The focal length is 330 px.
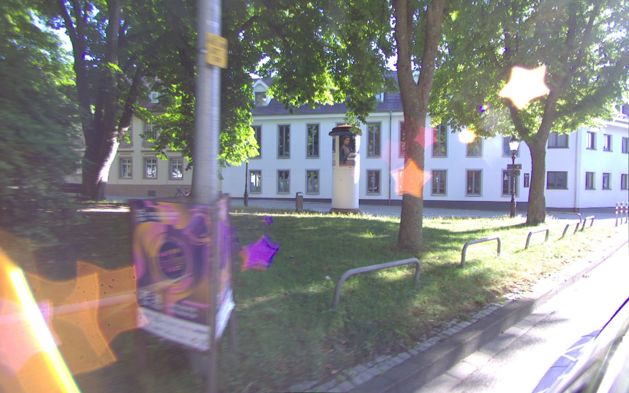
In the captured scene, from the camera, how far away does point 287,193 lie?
89.4 ft

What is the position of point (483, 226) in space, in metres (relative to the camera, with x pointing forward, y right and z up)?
(10.73, 5.70, -1.08)

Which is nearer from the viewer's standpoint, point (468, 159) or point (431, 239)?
point (431, 239)

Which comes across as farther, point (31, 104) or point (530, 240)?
point (530, 240)

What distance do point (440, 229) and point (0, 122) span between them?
9.61m

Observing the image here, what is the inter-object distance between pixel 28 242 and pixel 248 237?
138 inches

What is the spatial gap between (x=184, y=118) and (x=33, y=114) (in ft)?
34.0

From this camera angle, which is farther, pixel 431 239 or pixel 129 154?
pixel 129 154

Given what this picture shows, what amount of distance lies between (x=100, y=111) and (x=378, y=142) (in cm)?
1867

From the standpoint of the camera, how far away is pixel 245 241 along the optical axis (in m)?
6.07

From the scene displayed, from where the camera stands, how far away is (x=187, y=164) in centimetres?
1422

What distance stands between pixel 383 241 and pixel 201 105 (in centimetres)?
576

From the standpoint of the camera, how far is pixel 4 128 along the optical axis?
115 inches

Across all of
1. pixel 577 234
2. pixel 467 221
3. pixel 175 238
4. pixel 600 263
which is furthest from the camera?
pixel 467 221

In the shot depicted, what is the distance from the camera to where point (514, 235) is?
30.0ft

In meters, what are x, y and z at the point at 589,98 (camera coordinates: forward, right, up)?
(12.22, 10.50, 3.40)

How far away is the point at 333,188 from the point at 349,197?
2.99 feet

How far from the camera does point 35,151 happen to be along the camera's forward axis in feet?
10.5

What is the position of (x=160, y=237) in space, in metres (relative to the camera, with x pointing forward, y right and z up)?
(5.86, -2.70, -0.77)

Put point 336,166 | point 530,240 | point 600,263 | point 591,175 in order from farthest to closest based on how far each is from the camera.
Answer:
point 591,175 → point 336,166 → point 530,240 → point 600,263

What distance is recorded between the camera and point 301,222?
29.6 ft

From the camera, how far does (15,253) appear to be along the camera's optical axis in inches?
134

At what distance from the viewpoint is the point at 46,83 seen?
4152 mm
